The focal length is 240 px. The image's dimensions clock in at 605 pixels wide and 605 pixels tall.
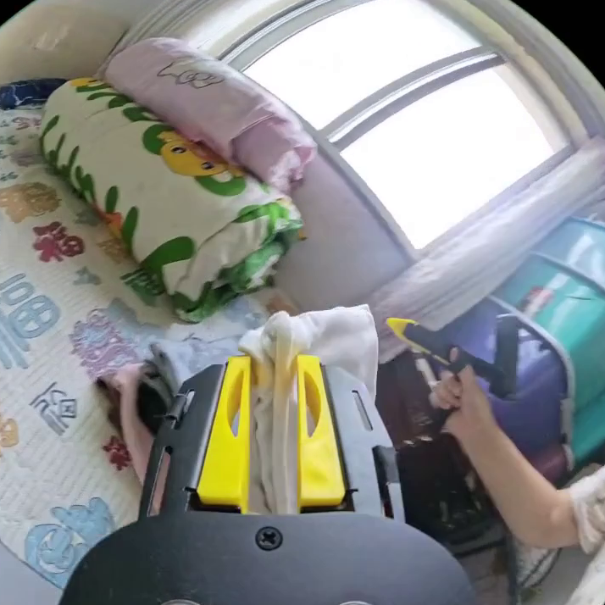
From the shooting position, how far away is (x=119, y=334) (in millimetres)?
332

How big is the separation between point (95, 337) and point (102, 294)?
0.102 metres

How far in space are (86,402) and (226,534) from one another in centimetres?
34.0

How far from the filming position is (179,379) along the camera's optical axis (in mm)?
240

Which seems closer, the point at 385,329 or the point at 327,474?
the point at 327,474

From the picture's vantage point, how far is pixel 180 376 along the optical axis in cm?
24.1

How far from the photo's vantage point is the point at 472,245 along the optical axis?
2.512 ft

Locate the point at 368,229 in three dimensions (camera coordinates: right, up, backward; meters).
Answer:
(0.260, 0.294, -0.929)

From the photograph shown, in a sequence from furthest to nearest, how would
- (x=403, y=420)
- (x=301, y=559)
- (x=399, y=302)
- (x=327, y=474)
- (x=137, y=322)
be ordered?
(x=399, y=302), (x=403, y=420), (x=137, y=322), (x=327, y=474), (x=301, y=559)

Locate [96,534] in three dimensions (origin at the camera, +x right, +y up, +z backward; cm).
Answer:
(-23.6, -25.3, -11.3)

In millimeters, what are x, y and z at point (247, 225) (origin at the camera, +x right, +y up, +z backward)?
(-100, 149, -445)

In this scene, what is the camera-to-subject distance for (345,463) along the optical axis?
62 mm

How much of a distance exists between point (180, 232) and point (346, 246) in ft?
2.245

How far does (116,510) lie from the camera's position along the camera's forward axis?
15.5 cm

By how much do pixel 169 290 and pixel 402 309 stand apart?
2.529 feet

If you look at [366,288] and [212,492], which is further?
[366,288]

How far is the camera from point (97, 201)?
384 mm

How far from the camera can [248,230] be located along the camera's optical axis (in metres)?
0.448

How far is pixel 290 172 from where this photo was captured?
1.884 feet

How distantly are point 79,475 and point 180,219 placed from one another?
0.438 meters

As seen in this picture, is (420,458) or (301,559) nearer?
(301,559)

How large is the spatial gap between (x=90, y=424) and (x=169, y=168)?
47.0cm

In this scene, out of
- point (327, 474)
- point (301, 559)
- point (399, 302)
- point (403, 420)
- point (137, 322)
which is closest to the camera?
point (301, 559)
